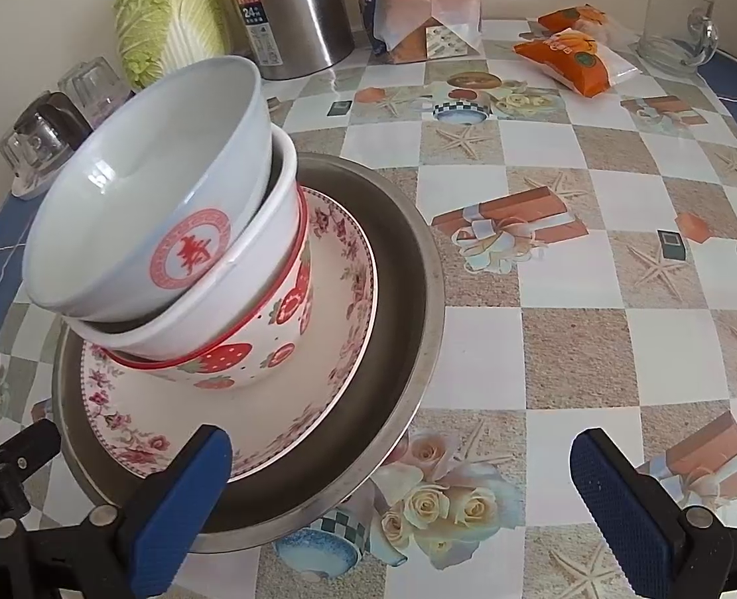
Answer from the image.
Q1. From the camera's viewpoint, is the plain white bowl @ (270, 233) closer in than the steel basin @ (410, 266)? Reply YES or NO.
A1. YES.

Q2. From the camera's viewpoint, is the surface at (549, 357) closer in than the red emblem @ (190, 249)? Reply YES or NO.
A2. NO.

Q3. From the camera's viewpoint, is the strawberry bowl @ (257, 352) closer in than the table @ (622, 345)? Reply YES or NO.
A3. YES.

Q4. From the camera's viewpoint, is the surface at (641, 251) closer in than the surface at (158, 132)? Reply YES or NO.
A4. NO.

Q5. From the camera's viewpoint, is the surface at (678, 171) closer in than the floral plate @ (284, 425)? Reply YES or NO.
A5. NO.

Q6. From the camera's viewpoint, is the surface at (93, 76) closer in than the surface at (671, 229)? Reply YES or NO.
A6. NO.

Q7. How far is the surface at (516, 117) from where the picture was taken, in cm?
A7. Roughly 31.5 cm.

